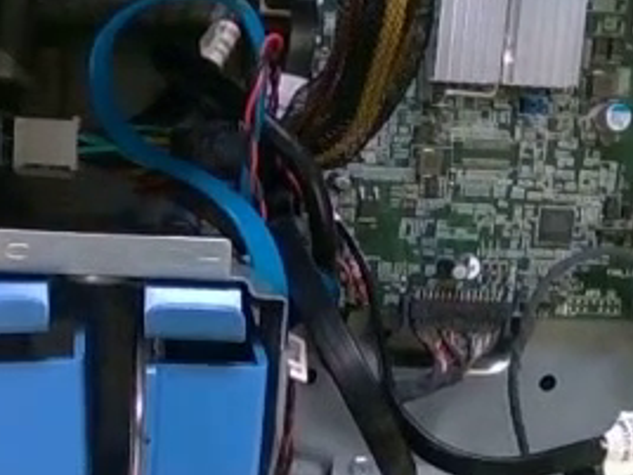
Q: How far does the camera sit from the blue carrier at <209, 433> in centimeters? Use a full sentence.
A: The range from the camera to the blue carrier at <209, 433> is 16 cm.
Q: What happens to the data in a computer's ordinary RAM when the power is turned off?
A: It is lost, because ordinary RAM needs power to hold its data.
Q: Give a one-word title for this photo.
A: Electronics
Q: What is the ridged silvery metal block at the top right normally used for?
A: It is a heatsink, which is normally used to draw heat away from a chip.
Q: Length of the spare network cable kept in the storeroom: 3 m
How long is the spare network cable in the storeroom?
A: The spare network cable is 3 m long.
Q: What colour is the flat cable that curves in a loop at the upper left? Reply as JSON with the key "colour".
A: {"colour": "blue"}
